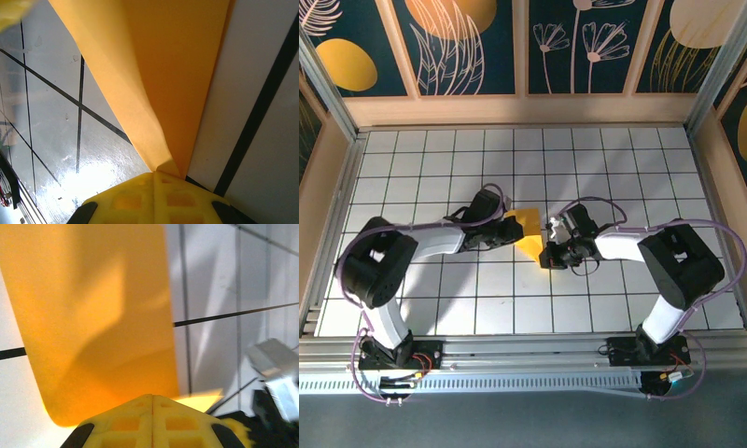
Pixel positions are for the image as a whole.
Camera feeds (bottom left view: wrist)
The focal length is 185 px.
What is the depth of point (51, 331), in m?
0.092
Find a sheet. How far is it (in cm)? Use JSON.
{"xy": [93, 317], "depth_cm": 10.6}
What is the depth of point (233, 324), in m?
0.217
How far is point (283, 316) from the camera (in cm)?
34.3
